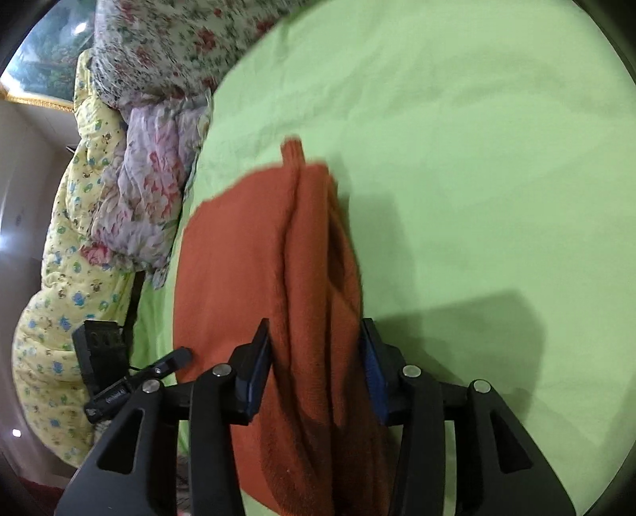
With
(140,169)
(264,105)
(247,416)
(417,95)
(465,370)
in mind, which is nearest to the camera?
(247,416)

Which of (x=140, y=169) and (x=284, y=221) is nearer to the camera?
(x=284, y=221)

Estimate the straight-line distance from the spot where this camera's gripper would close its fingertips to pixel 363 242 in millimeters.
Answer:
55

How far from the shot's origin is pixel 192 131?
35.7 centimetres

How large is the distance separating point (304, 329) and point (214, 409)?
0.05m

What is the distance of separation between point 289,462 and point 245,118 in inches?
12.49

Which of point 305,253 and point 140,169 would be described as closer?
point 305,253

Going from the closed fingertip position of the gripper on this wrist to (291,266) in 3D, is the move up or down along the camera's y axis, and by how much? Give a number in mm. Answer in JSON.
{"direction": "up", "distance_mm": 34}

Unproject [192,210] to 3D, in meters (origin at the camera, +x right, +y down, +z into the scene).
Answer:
(-0.216, -0.089, 0.382)

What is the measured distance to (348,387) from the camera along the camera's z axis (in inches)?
3.97

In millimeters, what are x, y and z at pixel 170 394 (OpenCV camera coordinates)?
(-52, 47, 66)

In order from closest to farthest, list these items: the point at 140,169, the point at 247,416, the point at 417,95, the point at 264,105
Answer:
the point at 247,416 → the point at 417,95 → the point at 264,105 → the point at 140,169

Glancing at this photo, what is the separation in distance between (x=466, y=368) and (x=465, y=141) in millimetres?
112

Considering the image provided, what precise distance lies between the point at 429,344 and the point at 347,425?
0.181 feet

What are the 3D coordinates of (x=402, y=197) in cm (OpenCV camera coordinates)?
(4.7, -3.5, 12.5)

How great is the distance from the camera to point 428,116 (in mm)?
112

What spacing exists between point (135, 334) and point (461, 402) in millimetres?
644

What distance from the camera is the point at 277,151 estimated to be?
20.4cm

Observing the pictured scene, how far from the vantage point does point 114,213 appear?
0.38 metres

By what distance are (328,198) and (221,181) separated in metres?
0.21

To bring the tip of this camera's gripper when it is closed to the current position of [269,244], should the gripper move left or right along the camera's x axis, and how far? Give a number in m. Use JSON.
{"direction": "left", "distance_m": 0.024}

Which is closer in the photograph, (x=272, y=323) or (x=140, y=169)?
(x=272, y=323)

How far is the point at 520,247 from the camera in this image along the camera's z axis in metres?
0.08

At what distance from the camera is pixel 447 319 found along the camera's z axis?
10.1cm

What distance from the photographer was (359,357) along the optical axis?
0.11 metres

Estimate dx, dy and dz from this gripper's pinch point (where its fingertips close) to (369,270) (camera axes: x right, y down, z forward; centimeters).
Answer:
(2.9, -3.1, 0.6)

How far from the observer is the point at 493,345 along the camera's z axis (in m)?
0.08
